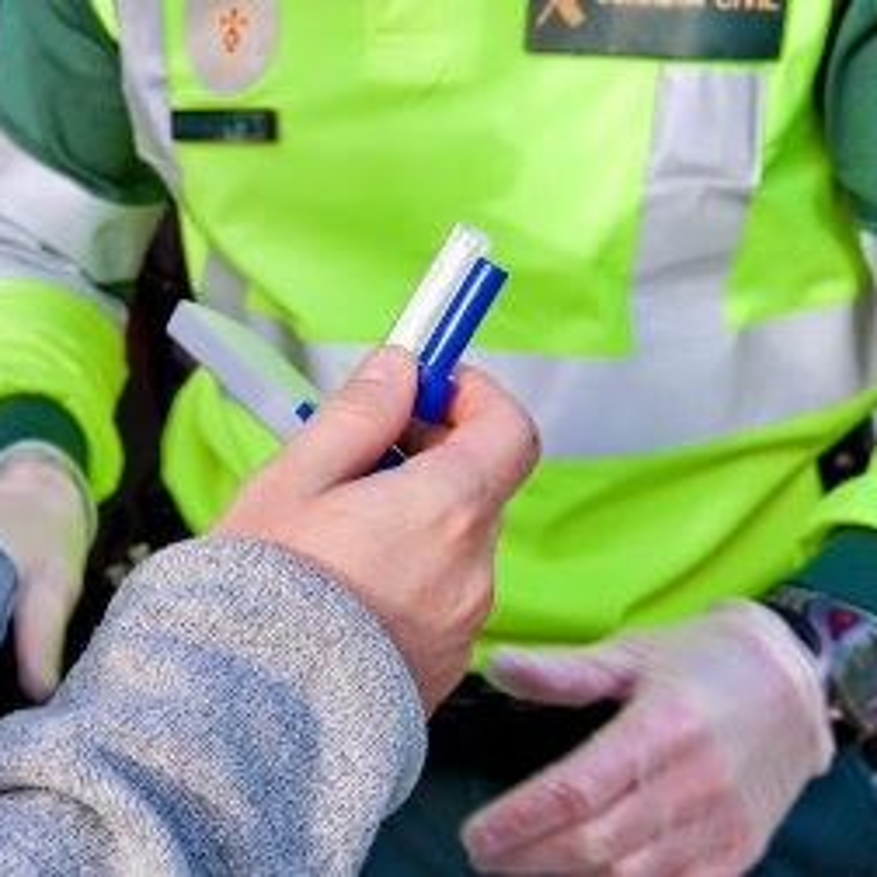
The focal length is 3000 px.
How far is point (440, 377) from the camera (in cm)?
91.1
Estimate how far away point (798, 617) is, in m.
1.042
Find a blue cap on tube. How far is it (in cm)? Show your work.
Position in the image: (454, 339)
Edge pixels: (419, 419), (488, 262)
Span in pixels = √((488 − 419)² + (419 − 262)²) = 171 px
Actual span ≈ 5.2 cm
Distance from the camera = focal length × actual span / span in pixels = 3000 × 5.2 / 171 = 91.2 cm
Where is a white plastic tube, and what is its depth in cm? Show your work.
Position in the image: (436, 287)
Edge pixels: (401, 346), (475, 231)
Span in pixels = √((475 − 401)² + (346 − 231)²) = 137 px
Actual span ≈ 4.2 cm
Distance from the camera = focal length × actual span / span in pixels = 3000 × 4.2 / 137 = 92.0 cm
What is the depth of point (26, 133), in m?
1.337
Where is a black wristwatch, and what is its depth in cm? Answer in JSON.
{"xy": [847, 656], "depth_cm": 103.3}
